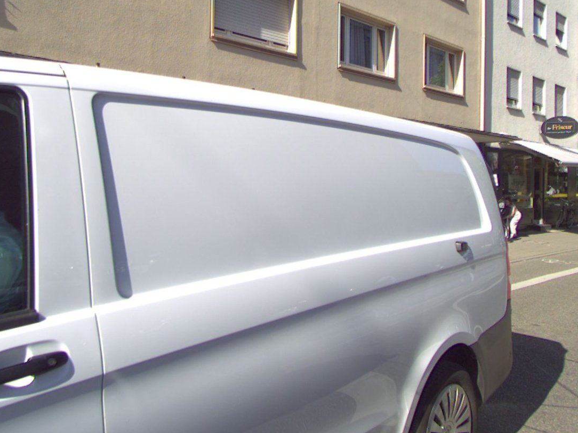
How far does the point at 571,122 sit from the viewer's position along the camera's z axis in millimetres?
20164

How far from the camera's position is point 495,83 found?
17.9 metres

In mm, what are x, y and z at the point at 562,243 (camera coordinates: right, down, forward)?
(7717, 688, 16209)

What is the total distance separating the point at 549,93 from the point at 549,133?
148 cm

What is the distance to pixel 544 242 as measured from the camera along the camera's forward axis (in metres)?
16.4

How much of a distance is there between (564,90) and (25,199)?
24.7 metres

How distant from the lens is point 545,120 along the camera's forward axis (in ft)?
68.8

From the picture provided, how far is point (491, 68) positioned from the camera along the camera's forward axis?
694 inches

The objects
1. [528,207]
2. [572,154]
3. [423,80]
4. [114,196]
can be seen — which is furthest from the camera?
[528,207]

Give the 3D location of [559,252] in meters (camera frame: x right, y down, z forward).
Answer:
(6.69, 0.83, 14.23)

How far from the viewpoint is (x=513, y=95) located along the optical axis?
19836 millimetres

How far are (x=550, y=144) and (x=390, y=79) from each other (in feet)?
28.8

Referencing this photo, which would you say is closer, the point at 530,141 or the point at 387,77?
the point at 387,77

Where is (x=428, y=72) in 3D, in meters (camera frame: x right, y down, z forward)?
(3.89, -3.97, 15.34)

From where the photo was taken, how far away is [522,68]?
19.5 m

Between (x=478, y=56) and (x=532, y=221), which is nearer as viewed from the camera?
(x=478, y=56)

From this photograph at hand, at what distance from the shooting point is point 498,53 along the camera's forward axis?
1793cm

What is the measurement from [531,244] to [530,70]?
7.51m

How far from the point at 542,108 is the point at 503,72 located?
12.1 feet

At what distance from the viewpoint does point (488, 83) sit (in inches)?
689

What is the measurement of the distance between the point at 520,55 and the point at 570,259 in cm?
909

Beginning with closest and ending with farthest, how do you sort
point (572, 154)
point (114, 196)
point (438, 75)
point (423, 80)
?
point (114, 196) → point (423, 80) → point (438, 75) → point (572, 154)

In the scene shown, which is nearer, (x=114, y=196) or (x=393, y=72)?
(x=114, y=196)
